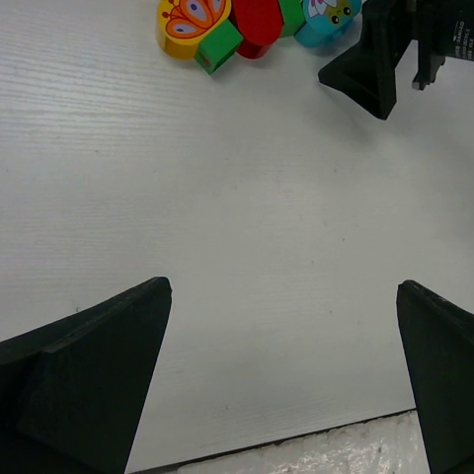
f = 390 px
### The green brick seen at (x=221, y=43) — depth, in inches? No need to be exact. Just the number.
12

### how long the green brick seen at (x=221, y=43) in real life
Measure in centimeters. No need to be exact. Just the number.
4

